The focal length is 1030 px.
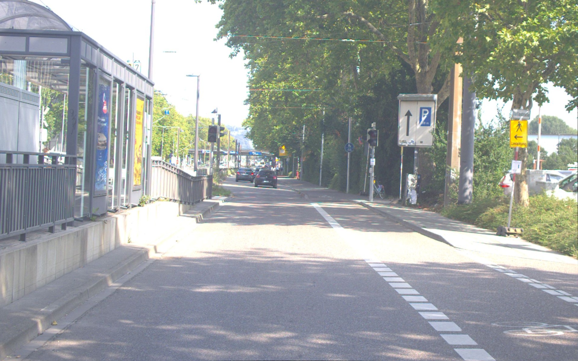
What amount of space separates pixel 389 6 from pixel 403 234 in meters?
27.0

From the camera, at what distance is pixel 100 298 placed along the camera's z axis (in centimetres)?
1106

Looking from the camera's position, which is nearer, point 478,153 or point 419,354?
point 419,354

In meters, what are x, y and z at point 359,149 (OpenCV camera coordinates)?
(4.60, -1.74, 65.10)

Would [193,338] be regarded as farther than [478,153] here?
No

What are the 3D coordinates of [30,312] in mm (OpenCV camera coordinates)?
(-2272, 1192, 9143)

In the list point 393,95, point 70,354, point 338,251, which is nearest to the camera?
point 70,354

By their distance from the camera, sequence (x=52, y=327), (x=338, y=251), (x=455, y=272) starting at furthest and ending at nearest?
1. (x=338, y=251)
2. (x=455, y=272)
3. (x=52, y=327)

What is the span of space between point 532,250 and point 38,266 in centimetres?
1093

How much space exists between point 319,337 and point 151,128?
12.2 m

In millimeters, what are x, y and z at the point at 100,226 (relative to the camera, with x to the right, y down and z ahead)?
(-2581, 691, 14297)

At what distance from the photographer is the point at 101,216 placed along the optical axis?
15107 millimetres

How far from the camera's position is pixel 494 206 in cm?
2847

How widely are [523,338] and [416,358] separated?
4.87ft

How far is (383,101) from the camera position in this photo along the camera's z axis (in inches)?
1926

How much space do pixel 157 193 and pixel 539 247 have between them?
756cm

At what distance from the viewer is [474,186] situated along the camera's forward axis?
33.5 m

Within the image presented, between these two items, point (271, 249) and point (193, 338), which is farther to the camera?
point (271, 249)

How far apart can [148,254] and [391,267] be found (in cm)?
378

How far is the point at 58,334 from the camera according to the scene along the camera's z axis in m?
8.71

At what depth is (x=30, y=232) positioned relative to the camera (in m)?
11.0

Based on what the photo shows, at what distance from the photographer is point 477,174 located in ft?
110

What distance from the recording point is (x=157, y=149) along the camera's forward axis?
71.6ft
